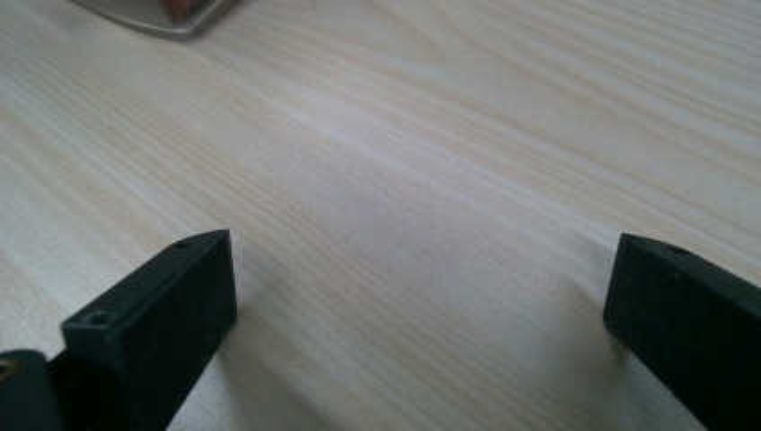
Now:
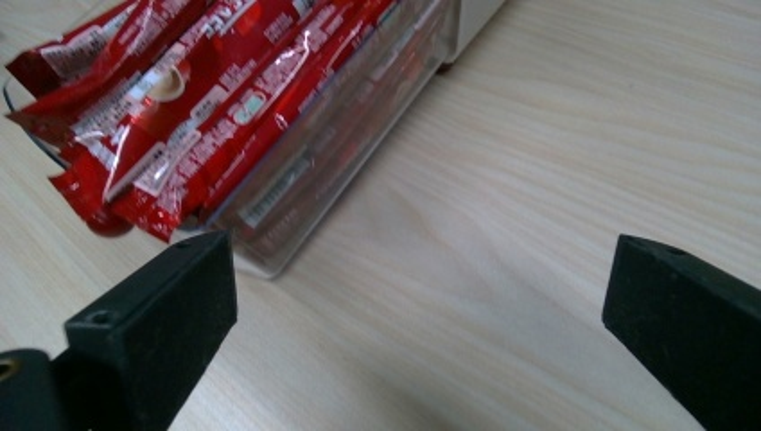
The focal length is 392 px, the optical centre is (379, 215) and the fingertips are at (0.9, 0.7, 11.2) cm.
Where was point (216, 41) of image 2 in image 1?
out of view
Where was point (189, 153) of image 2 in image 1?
out of view
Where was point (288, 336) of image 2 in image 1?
[200, 93]
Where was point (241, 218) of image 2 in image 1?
out of view
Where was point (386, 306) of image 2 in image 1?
[321, 66]
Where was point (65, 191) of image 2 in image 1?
out of view
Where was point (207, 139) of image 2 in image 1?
out of view
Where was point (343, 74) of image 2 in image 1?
out of view
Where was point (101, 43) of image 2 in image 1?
out of view
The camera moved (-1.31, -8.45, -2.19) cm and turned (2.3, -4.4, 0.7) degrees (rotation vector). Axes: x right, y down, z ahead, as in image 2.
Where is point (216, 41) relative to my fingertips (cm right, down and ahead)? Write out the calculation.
In image 1: out of view, so can't triangulate
Estimated depth ≈ 14.2 cm
Right of the camera = (x - centre x) × depth / focal length = (216 - 379) × 14.2 / 392 = -5.9 cm
Down from the camera = (y - centre y) × depth / focal length = (41 - 215) × 14.2 / 392 = -6.3 cm
From the fingertips = (right, down, depth) - fingertips = (-5.9, -6.3, 14.2) - (0.9, 0.7, 11.2) = (-6.8, -7.0, 3.0) cm
Between the fingers? no
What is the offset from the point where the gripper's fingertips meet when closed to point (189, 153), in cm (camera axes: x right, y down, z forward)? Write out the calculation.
In image 1: out of view, so can't triangulate
Estimated depth ≈ 12.3 cm
Right of the camera = (x - centre x) × depth / focal length = (189 - 379) × 12.3 / 392 = -6.0 cm
Down from the camera = (y - centre y) × depth / focal length = (153 - 215) × 12.3 / 392 = -1.9 cm
From the fingertips = (right, down, depth) - fingertips = (-6.0, -1.9, 12.3) - (0.9, 0.7, 11.2) = (-6.9, -2.6, 1.1) cm
Between the fingers? no
